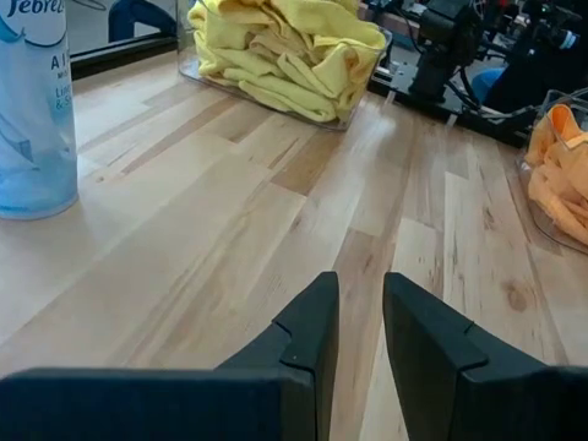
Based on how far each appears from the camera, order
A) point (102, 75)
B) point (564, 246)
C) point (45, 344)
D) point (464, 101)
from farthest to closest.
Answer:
point (464, 101) > point (102, 75) > point (564, 246) > point (45, 344)

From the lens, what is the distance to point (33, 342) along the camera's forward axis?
20.3 centimetres

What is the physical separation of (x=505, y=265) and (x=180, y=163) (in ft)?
1.01

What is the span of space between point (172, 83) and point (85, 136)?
0.538ft

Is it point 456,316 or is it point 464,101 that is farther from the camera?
point 464,101

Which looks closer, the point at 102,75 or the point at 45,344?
the point at 45,344

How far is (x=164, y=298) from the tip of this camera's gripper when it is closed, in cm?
16.6

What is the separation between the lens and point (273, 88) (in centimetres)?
48.7

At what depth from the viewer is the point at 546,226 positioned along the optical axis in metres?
0.43

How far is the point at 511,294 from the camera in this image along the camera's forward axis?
32.1 cm

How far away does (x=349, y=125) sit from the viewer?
525 millimetres

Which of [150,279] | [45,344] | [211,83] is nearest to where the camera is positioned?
[45,344]

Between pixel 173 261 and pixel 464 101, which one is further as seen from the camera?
pixel 464 101

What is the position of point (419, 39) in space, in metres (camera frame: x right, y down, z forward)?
(0.194, -0.279, 0.597)

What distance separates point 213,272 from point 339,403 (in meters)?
0.11

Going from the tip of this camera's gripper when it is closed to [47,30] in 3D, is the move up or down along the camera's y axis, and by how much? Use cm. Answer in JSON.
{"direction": "up", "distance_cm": 11.6}

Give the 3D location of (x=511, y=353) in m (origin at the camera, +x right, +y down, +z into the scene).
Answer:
(0.035, 0.021, 0.060)

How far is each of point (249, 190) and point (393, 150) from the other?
9.00 inches

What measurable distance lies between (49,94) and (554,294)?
1.329 feet

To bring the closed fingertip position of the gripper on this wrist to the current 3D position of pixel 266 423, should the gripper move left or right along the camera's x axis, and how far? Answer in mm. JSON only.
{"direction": "left", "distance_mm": 22}

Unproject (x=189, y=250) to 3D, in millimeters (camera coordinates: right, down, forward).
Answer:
(-71, 20, 277)

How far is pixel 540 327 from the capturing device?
295 millimetres

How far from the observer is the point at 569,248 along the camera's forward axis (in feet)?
1.34

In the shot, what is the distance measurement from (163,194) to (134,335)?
0.13 meters

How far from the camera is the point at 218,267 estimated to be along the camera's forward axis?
27.0 centimetres

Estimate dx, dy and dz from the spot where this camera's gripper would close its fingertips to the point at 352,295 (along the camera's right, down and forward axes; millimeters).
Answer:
(22, 33, 169)

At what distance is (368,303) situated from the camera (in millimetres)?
275
